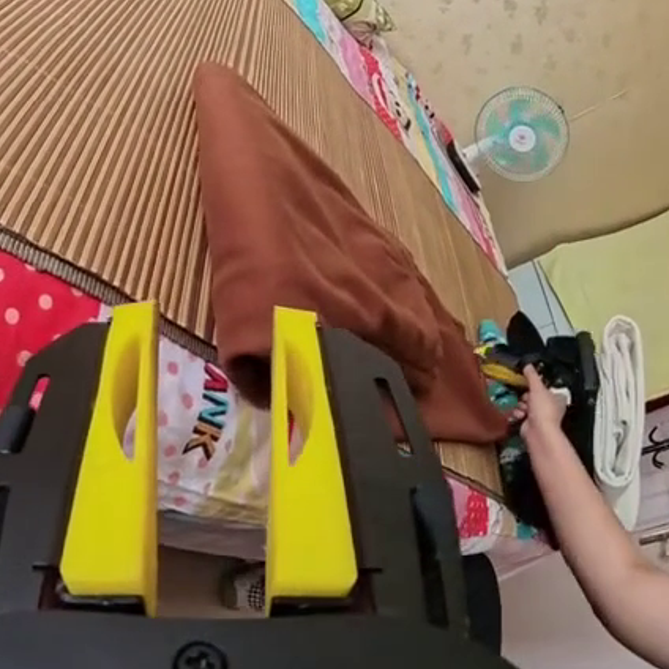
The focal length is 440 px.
Prompt: Which of pixel x=227, y=317 and pixel x=374, y=213 is at the front, depth-wise?
Response: Between pixel x=227, y=317 and pixel x=374, y=213, the lens is nearest to pixel x=227, y=317.

Prompt: Quick one: depth of pixel x=138, y=177 (meters)?
Response: The z-distance from the camera to pixel x=138, y=177 is 0.309 m.

Prompt: Check which of pixel x=556, y=73 and pixel x=385, y=278 is farther from the camera.
Response: Of pixel x=556, y=73 and pixel x=385, y=278, the camera is farther from pixel x=556, y=73.

Prompt: which one is more distant pixel x=229, y=117 or pixel x=108, y=108
Response: Given pixel x=229, y=117 and pixel x=108, y=108, the farther one from the lens is pixel x=229, y=117.

